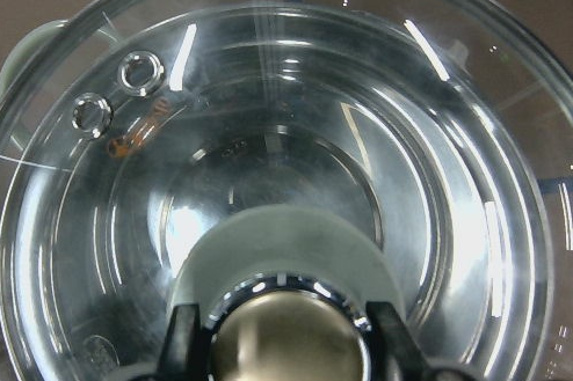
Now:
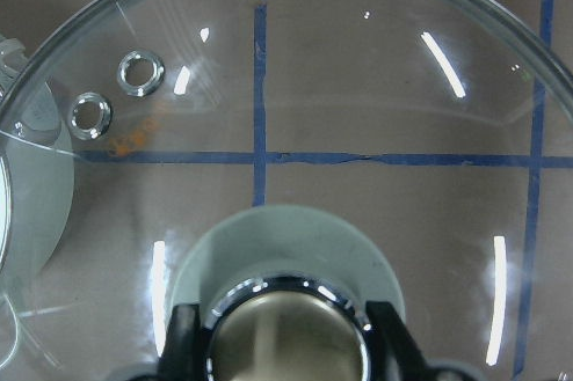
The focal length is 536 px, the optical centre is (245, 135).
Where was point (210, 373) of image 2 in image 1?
moved
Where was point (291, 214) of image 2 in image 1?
moved
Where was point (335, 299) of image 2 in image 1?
moved
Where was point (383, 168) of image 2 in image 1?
out of view
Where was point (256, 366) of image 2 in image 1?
moved
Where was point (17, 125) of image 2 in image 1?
moved
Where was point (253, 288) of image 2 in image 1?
moved
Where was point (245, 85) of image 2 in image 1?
out of view
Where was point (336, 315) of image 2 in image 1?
moved
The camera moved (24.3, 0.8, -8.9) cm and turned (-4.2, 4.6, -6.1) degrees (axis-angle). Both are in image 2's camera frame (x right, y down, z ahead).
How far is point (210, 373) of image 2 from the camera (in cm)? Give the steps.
Same point in image 1: it moved, so can't triangulate
Depth: about 13.6 cm
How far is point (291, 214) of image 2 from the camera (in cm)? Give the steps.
Same point in image 1: it moved, so can't triangulate
Depth: about 16.3 cm
